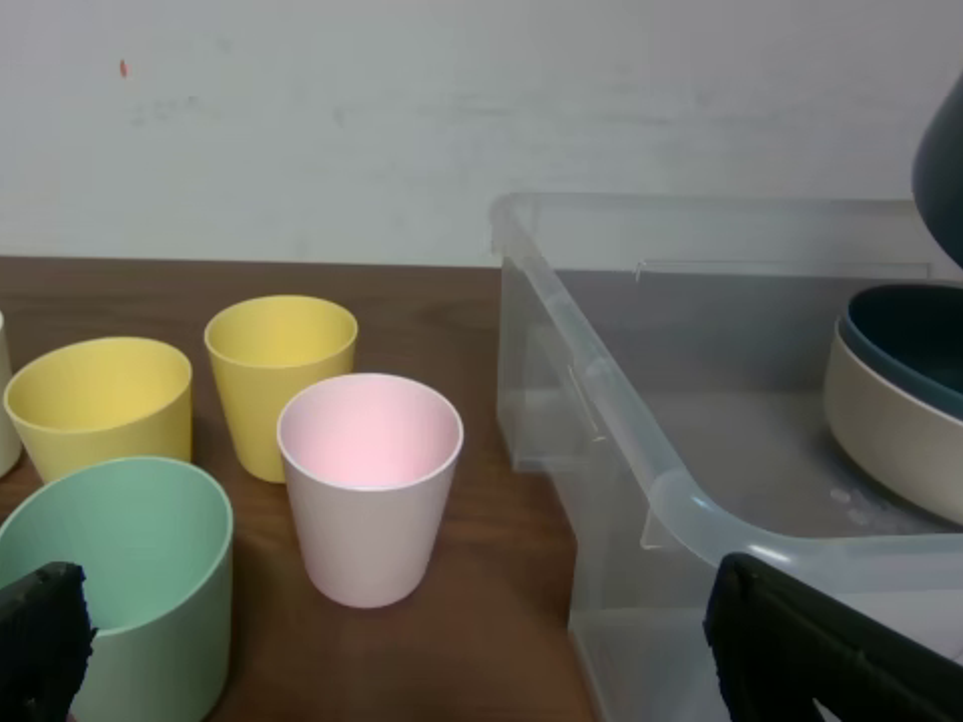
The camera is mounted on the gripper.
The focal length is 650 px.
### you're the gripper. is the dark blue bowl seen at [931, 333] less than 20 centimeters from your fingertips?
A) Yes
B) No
B)

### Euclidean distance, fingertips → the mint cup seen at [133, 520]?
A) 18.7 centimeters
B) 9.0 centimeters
A)

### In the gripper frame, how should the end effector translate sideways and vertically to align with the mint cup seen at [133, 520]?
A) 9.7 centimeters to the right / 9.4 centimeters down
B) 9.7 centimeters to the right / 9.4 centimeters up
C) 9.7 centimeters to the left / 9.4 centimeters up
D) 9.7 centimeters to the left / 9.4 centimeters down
D)

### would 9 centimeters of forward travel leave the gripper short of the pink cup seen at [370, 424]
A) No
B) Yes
B)

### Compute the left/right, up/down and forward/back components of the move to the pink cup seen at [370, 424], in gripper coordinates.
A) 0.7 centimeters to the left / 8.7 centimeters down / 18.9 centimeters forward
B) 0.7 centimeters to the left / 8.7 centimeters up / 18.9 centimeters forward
A)

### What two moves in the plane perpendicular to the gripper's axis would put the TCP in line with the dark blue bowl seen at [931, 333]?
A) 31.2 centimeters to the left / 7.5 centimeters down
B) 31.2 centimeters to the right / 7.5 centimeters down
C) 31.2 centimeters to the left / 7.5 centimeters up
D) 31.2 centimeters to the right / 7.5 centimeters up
B)

